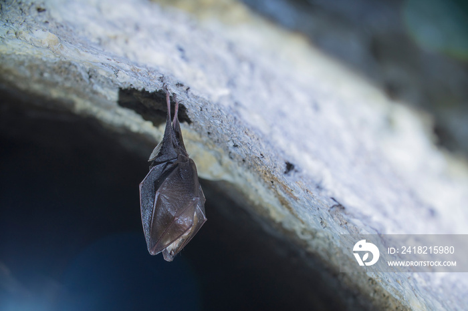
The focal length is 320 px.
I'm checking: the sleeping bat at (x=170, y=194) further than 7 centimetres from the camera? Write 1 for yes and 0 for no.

1

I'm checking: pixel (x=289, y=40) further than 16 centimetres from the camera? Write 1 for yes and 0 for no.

0

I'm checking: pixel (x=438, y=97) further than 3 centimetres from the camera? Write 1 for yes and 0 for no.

1

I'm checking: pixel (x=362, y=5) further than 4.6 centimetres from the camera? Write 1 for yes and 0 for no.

1

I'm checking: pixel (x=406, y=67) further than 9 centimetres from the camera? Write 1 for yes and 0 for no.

0

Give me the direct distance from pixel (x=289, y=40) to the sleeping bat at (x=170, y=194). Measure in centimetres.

9.1 centimetres.

